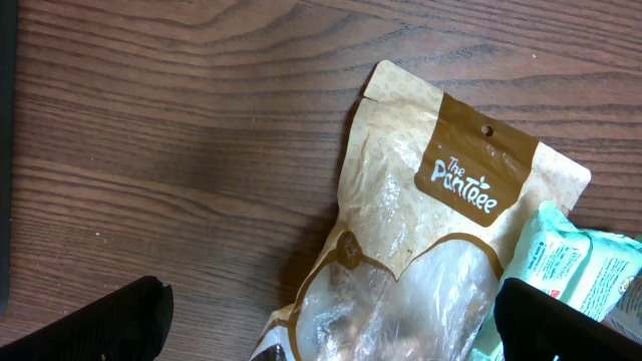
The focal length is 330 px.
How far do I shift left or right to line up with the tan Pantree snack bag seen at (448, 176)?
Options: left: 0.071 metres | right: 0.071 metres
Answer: right: 0.071 metres
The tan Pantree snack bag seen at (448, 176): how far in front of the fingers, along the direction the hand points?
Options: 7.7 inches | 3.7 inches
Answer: 3.7 inches
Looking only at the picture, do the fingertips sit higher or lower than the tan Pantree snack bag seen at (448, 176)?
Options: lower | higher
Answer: lower
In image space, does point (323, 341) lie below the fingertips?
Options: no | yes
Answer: yes
